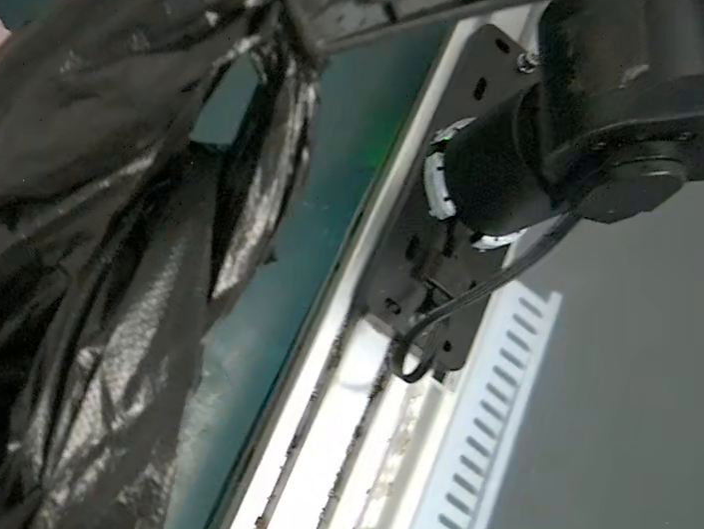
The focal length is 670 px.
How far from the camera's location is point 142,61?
0.12 m

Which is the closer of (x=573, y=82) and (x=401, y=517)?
(x=573, y=82)

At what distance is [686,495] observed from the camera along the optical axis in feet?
1.57

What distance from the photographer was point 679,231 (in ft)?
1.75

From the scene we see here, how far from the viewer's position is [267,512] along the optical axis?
1.070ft

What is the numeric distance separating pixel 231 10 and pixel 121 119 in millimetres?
25

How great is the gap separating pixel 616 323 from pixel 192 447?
0.28 m

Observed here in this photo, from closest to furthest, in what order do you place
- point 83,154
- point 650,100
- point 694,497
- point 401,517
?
point 83,154 < point 650,100 < point 401,517 < point 694,497

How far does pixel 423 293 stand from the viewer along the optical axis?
40.1 centimetres

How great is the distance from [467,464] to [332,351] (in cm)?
9.6

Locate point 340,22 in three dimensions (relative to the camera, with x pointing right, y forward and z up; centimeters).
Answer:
(-0.4, 12.9, 3.9)

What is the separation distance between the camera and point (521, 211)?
38.7cm

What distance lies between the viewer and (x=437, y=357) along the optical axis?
39.4cm

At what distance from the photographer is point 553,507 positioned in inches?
16.62

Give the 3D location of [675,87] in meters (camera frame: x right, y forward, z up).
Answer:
(0.103, 0.296, 0.055)

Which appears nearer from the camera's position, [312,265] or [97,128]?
[97,128]

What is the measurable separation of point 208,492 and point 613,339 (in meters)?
0.28

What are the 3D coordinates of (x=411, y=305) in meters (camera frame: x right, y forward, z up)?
(0.028, 0.394, -0.022)

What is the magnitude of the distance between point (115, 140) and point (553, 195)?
0.28 m

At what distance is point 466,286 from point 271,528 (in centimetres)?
16.6

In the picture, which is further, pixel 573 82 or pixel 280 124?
pixel 573 82

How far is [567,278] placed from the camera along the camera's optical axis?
0.47 m

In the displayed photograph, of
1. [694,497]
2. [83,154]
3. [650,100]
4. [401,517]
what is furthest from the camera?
[694,497]
